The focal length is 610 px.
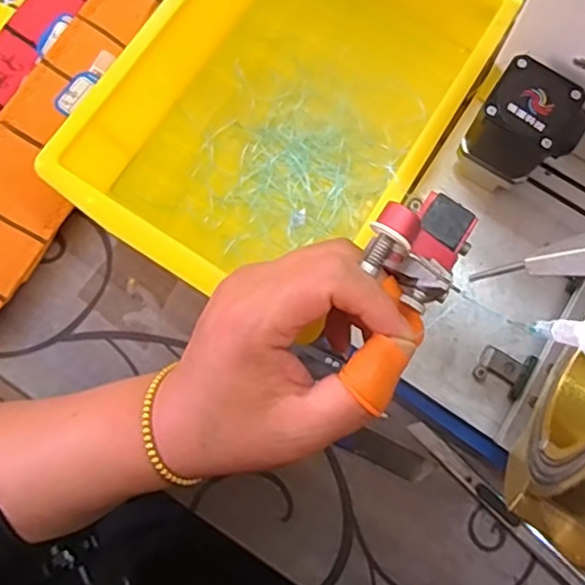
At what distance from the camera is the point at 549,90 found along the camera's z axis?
0.932ft

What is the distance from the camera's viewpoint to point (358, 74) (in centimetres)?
40.3

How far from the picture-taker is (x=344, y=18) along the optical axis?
16.26 inches

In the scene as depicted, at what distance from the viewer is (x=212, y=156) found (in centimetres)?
40.7

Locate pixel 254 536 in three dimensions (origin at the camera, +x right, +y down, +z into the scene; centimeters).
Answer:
(-1.8, 13.5, 38.9)

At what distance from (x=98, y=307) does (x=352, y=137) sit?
0.195 metres

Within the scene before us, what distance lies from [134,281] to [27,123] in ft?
0.390

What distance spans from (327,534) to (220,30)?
31.9 cm

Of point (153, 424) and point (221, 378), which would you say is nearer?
point (221, 378)

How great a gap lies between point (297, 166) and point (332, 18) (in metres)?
0.118

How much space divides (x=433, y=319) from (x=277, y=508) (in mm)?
142

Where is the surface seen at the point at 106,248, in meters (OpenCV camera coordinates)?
(-0.118, -0.032, 0.414)

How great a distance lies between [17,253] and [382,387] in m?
0.260

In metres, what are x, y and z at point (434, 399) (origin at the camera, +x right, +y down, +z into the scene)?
(0.084, 0.059, 0.366)

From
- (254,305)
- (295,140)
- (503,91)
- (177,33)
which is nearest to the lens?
(254,305)

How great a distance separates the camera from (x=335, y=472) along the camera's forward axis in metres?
0.387

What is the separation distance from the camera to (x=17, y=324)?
0.416 m

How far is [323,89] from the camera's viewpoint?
1.330 feet

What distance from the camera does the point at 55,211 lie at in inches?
15.93

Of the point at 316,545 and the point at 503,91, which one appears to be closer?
the point at 503,91

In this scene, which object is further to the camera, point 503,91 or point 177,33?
point 177,33

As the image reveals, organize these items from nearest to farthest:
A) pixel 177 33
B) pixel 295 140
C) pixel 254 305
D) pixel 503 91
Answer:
pixel 254 305 → pixel 503 91 → pixel 177 33 → pixel 295 140

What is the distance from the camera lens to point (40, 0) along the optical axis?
1.265ft
